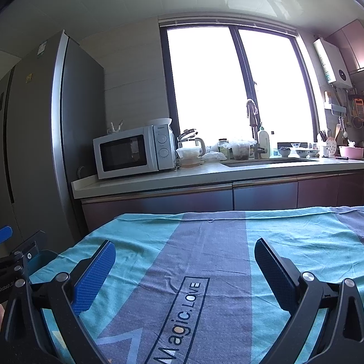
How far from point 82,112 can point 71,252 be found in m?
0.89

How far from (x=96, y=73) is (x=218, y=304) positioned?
4.859 feet

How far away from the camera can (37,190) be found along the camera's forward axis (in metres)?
0.65

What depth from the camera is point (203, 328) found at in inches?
5.49

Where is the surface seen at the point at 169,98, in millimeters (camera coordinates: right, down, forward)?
(-104, -663, 1252)

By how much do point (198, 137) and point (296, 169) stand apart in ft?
2.29

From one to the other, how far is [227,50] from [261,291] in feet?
5.74

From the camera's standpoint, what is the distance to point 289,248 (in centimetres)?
25.7

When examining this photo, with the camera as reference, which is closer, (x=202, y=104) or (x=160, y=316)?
(x=160, y=316)

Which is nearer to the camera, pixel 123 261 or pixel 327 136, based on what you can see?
pixel 123 261

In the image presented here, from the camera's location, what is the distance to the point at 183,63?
1262 mm

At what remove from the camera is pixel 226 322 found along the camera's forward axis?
0.470 ft

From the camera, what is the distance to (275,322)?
0.403 ft

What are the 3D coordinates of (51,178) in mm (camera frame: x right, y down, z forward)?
(-611, -28, 638)

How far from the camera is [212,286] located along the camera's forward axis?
21.1 cm

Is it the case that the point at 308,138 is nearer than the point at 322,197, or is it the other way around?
the point at 322,197

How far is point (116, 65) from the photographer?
1144 mm
